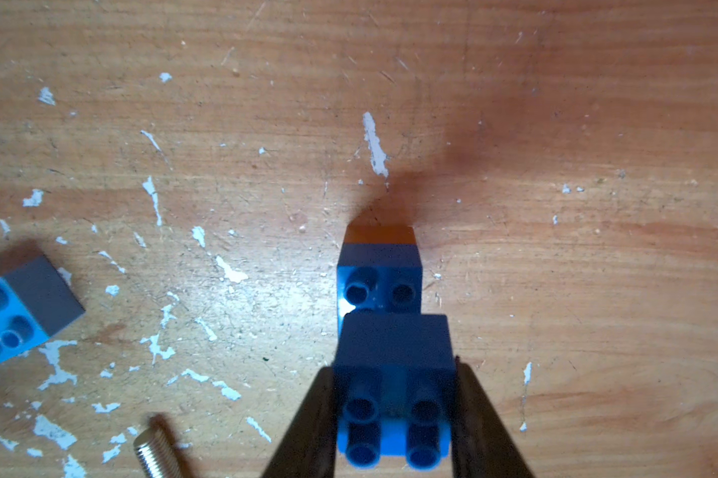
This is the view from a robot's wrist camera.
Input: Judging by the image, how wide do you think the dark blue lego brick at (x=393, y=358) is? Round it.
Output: 3 centimetres.
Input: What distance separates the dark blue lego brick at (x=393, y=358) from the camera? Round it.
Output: 8 centimetres.
